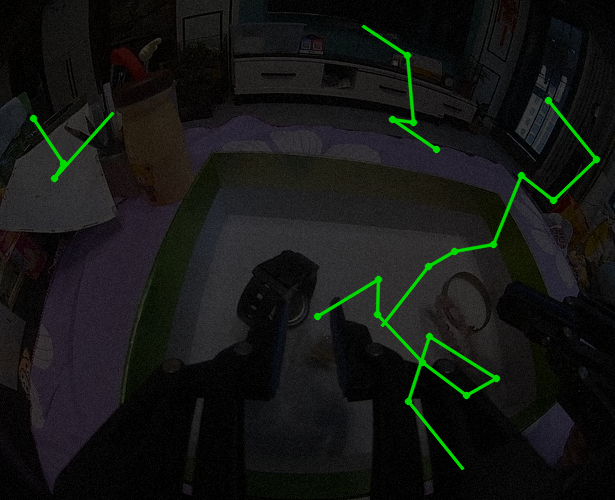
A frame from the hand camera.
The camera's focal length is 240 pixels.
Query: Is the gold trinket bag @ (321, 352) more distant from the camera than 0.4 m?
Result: No.
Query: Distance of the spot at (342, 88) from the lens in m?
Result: 1.439 m.
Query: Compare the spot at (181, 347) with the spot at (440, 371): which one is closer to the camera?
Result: The spot at (440, 371).
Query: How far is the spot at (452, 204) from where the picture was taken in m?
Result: 0.198 m.
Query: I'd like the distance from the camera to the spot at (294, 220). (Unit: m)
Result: 0.224 m.
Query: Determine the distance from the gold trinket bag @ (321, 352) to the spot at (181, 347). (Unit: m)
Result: 0.096 m.
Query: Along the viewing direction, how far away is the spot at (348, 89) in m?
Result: 1.439 m.
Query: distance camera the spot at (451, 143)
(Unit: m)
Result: 1.507 m.
